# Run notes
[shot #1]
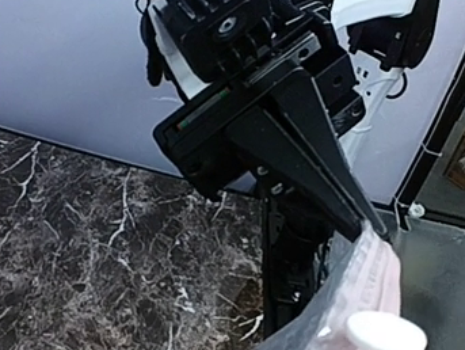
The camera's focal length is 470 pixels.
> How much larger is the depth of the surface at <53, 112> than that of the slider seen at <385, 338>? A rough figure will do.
74cm.
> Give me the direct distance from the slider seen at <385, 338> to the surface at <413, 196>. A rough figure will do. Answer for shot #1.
87cm.
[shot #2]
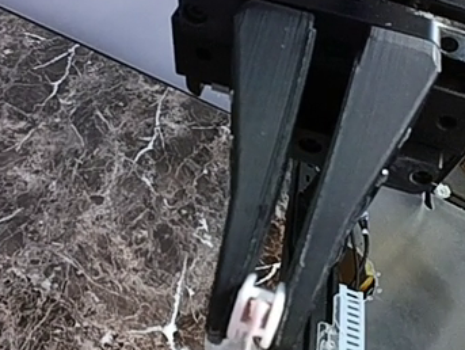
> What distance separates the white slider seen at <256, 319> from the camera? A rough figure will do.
9cm.
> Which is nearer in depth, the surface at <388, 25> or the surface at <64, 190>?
The surface at <388, 25>.
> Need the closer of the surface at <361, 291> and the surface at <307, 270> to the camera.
The surface at <307, 270>.
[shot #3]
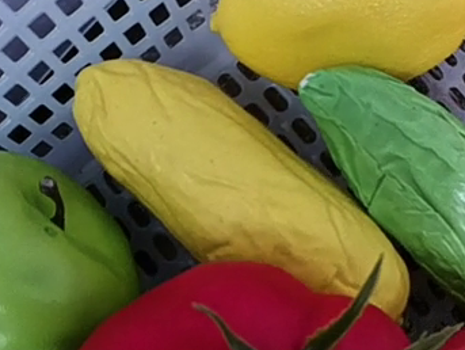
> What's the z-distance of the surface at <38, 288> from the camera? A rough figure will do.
11cm.
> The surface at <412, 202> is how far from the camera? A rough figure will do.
12cm.
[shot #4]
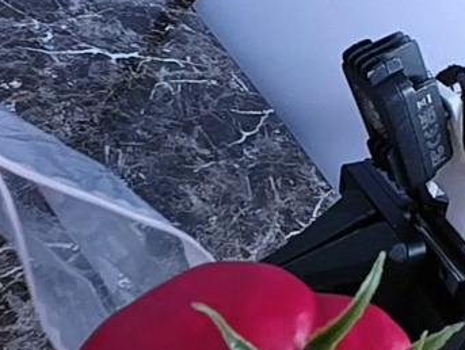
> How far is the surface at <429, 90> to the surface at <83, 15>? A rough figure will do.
58cm.
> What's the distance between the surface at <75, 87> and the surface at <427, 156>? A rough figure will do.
46cm.
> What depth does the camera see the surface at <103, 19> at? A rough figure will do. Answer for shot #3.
13cm.
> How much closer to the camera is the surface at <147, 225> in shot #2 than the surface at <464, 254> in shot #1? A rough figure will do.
31cm.
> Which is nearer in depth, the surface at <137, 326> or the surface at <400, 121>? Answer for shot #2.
The surface at <400, 121>.
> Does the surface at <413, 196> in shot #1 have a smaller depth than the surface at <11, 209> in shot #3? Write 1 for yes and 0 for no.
0
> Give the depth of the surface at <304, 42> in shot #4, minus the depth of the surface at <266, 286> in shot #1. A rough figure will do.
18cm.
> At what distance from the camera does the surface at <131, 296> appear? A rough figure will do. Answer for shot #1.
57cm.
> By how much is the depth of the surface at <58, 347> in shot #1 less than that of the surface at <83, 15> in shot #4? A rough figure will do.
14cm.
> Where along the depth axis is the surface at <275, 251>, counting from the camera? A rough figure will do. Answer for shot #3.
12cm.
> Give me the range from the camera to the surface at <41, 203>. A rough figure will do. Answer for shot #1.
65cm.
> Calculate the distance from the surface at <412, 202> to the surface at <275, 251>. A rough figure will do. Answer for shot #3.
4cm.
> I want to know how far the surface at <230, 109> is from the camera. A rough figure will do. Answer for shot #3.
13cm.
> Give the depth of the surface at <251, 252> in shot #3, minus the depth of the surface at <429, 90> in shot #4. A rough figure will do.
-3cm.
